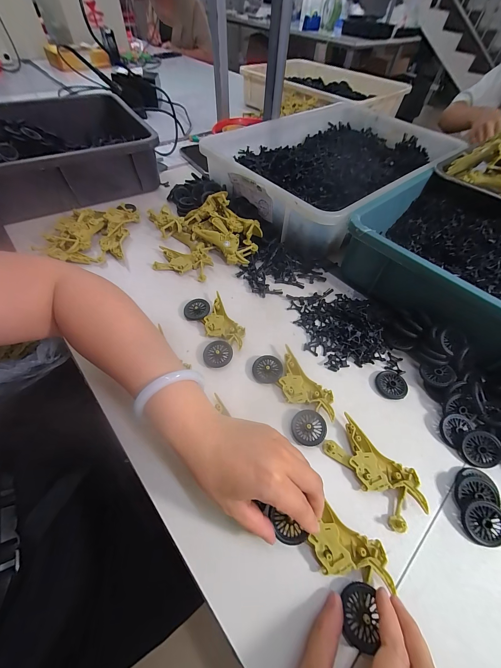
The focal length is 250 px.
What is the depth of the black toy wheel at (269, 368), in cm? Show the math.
Opposite edges: (252, 369), (283, 369)
Physical span ≈ 4.0 cm
Span in the image = 283 − 252 = 31 px
Depth = focal length × physical span / span in the image = 250 × 4.0 / 31 = 32.3 cm
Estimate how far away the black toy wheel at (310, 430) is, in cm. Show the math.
Opposite edges: (308, 409), (308, 446)
Physical span ≈ 4.2 cm
Span in the image = 446 − 409 = 37 px
Depth = focal length × physical span / span in the image = 250 × 4.2 / 37 = 28.4 cm
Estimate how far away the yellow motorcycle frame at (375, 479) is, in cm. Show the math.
Opposite edges: (344, 415), (429, 512)
Physical span ≈ 13.5 cm
Span in the image = √((429 − 344)² + (512 − 415)²) = 129 px
Depth = focal length × physical span / span in the image = 250 × 13.5 / 129 = 26.2 cm
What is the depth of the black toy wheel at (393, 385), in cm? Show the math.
Opposite edges: (374, 385), (407, 385)
Physical span ≈ 4.2 cm
Span in the image = 407 − 374 = 33 px
Depth = focal length × physical span / span in the image = 250 × 4.2 / 33 = 31.8 cm
